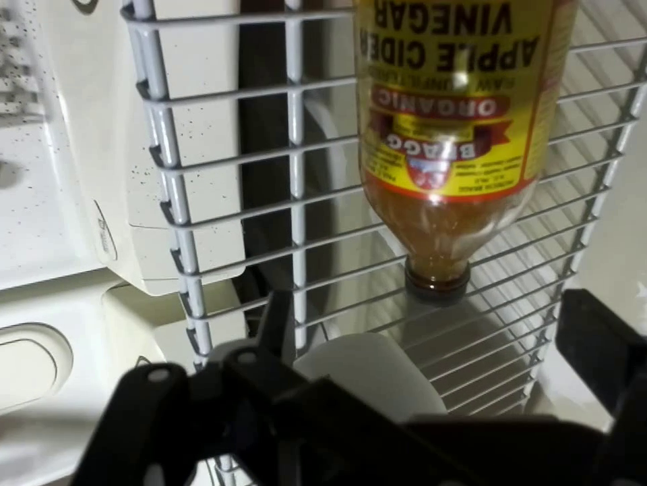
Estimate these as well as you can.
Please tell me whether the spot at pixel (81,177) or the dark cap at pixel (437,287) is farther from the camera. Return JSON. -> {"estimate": "spot at pixel (81,177)"}
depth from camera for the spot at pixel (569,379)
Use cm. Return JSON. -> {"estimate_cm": 46.4}
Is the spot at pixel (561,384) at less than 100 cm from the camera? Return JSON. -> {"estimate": true}
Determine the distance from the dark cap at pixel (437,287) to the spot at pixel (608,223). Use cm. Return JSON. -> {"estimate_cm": 24.7}
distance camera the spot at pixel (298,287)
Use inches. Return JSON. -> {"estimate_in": 9.7}
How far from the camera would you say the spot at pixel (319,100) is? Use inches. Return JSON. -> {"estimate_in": 29.6}
